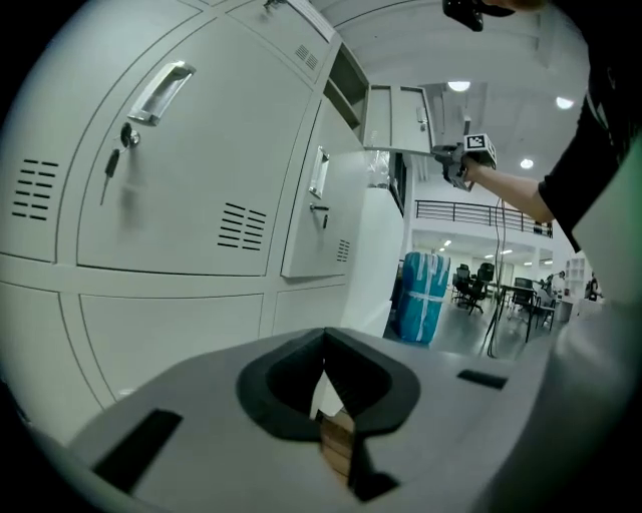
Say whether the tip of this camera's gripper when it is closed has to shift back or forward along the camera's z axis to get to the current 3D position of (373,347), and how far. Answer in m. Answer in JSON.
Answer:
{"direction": "back", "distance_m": 0.033}

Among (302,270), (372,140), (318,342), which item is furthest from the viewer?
(372,140)

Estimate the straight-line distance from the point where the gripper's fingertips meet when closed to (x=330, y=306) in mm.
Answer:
302

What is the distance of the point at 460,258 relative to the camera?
3627mm

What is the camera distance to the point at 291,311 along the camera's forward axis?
28.7 cm

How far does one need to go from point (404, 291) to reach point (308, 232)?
1517 millimetres

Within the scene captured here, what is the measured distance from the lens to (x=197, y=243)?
0.150 m

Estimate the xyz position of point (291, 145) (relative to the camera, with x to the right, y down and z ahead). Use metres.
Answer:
(-0.050, -0.191, 0.228)

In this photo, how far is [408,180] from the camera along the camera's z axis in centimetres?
413.0

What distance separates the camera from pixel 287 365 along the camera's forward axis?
68mm

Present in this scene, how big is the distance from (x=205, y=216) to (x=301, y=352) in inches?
7.04

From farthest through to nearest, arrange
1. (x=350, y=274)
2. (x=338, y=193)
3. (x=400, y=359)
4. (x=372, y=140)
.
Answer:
(x=372, y=140) → (x=350, y=274) → (x=338, y=193) → (x=400, y=359)

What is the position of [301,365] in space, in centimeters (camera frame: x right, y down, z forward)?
(-1.1, 6.6, 7.8)

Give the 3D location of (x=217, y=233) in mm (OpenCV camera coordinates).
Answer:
(-129, -26, 167)

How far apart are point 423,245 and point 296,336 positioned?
5602mm

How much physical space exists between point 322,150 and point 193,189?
10.31 inches

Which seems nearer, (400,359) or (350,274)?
(400,359)

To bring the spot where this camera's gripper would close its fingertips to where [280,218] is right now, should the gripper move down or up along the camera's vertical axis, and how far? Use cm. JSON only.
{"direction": "up", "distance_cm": 11.3}

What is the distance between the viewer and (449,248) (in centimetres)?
383.5

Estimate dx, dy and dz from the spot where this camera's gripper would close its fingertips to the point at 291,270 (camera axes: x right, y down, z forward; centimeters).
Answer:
(-6.0, -2.6, 16.3)

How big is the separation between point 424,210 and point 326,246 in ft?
17.928

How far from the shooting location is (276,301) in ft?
0.837

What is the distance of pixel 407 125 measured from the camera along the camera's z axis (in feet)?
1.550

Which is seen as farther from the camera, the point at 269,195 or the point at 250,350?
the point at 269,195

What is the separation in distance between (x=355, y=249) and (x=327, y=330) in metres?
0.380

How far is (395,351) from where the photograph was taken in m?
0.071
